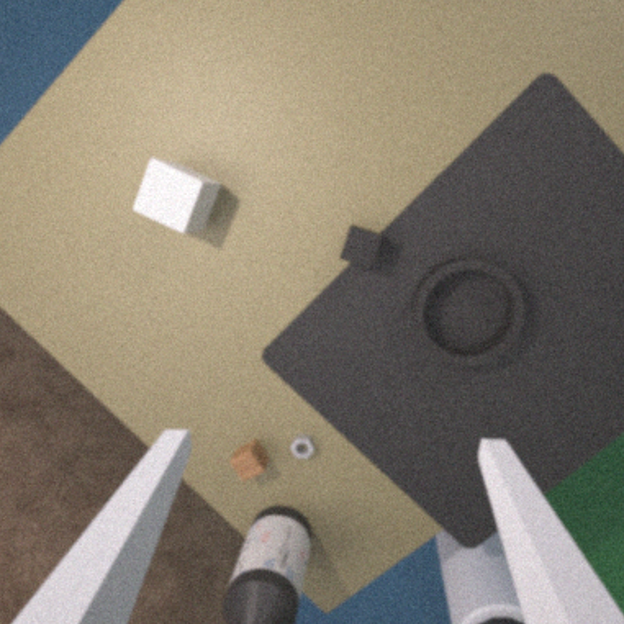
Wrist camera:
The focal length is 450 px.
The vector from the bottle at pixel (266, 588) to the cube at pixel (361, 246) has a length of 0.29 m.
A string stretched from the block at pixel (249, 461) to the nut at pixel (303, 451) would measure 0.05 m.
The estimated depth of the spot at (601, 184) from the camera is 0.34 m.
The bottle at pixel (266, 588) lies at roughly 0.37 m from the camera.
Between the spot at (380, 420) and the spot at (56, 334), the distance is 0.32 m.
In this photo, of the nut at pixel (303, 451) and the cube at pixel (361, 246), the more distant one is the nut.
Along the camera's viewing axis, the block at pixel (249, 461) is 0.43 m out.
